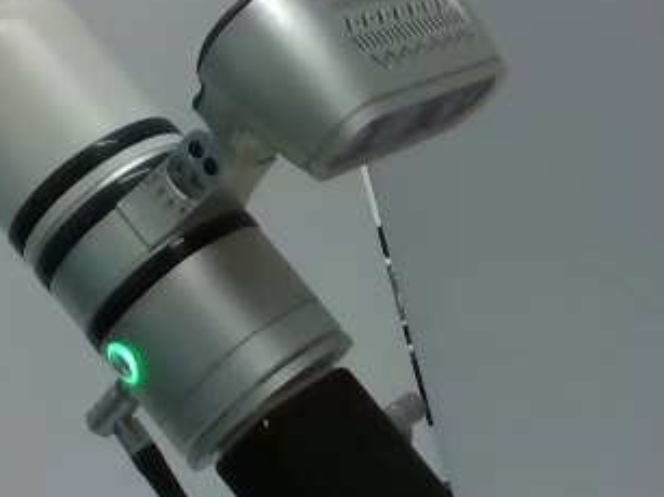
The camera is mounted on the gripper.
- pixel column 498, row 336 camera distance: 35.4 inches.
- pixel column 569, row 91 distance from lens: 31.1 inches.
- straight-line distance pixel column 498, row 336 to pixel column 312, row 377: 21.5 inches.
